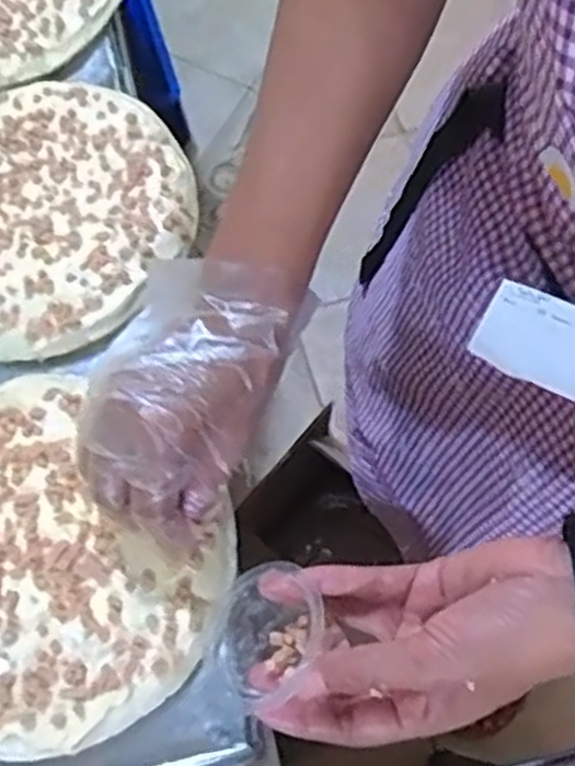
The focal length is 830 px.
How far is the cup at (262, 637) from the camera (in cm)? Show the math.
Edges: (268, 562), (268, 705)
Real size ~ 6.3 cm
Apparent size = 705 - 562 = 143 px
Depth = focal length * real size / apparent size = 830 * 6.3 / 143 = 36.6 cm
